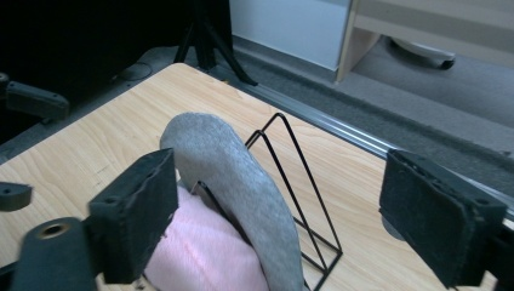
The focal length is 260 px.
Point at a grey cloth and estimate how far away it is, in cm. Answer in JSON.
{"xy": [215, 160], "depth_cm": 19.8}
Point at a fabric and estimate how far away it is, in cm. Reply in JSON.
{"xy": [204, 258], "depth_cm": 14.5}
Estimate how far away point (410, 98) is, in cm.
134.6
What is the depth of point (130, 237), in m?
0.064
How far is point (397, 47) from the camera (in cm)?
166.0
